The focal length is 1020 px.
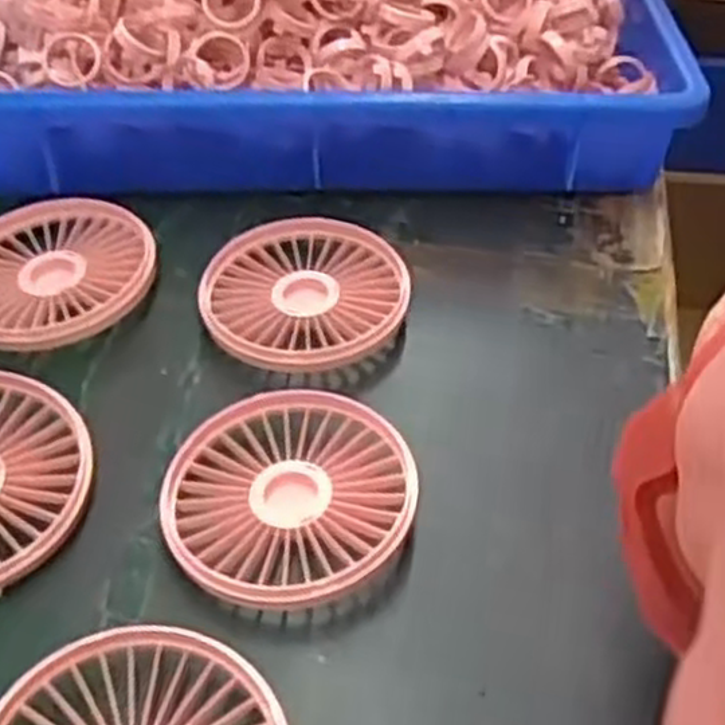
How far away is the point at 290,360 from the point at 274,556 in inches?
3.34

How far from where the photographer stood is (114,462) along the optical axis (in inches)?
15.02

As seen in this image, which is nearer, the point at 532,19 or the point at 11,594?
the point at 11,594

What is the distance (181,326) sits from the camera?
1.424 feet

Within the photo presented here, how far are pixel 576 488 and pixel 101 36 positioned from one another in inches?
11.94

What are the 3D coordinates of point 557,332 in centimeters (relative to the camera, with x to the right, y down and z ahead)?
(8.5, -1.3, 43.7)

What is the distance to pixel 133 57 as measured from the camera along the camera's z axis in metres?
0.47

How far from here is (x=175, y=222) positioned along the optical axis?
1.564 feet

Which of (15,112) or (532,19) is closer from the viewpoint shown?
(15,112)

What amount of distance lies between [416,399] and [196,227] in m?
0.15

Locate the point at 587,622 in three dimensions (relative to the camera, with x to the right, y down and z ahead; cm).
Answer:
(7.5, 8.6, 34.1)

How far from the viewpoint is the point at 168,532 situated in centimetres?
35.4

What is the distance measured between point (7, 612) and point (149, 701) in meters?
0.06

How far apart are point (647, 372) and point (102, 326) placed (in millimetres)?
226

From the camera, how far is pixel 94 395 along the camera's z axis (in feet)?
1.33

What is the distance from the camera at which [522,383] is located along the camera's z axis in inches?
16.39

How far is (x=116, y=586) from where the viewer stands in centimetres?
34.8

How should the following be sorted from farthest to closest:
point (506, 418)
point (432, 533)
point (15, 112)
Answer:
point (15, 112) > point (506, 418) > point (432, 533)

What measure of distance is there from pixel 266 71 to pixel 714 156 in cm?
50.8

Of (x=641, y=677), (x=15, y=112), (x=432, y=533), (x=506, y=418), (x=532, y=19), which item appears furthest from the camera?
(x=532, y=19)

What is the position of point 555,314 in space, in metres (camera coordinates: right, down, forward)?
(0.085, -0.021, 0.443)

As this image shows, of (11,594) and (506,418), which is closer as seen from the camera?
(11,594)

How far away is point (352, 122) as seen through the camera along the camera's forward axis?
45.0 cm
